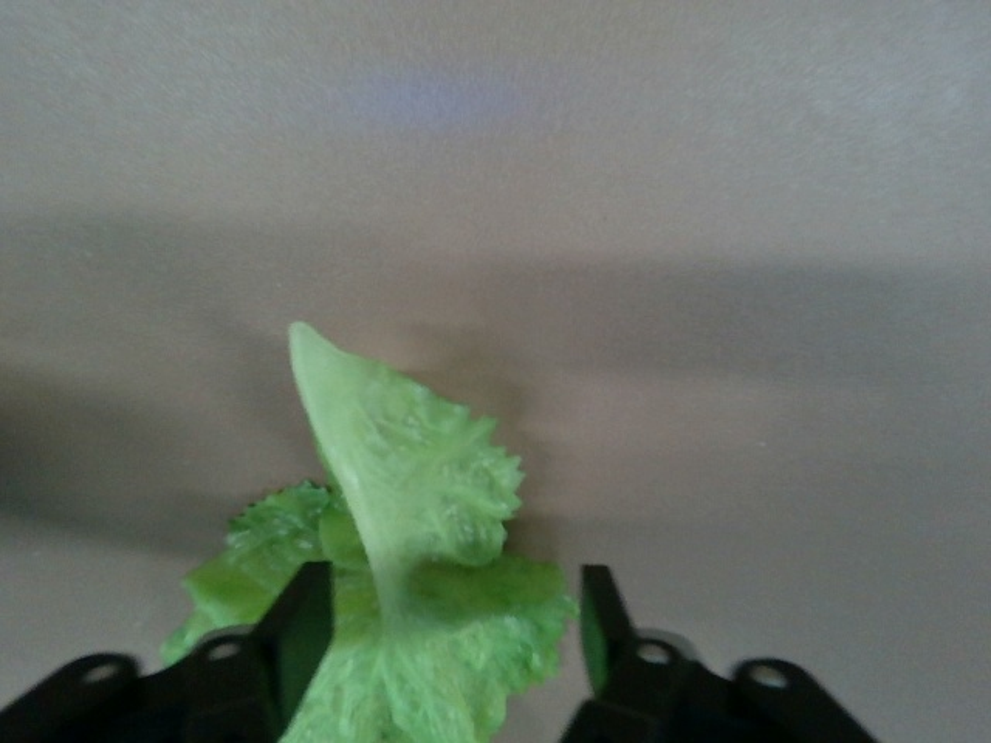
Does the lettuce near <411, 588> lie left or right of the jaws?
Left
